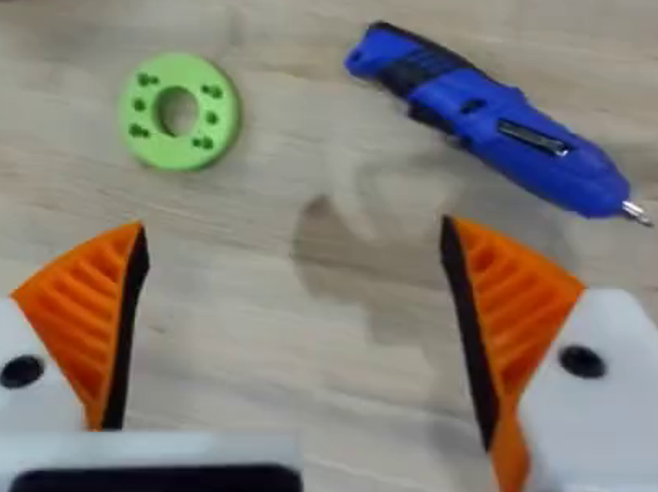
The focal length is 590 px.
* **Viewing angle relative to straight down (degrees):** 7
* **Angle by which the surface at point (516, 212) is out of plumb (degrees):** 90
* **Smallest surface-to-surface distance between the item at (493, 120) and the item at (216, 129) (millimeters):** 83
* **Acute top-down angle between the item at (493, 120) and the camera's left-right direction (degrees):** 34
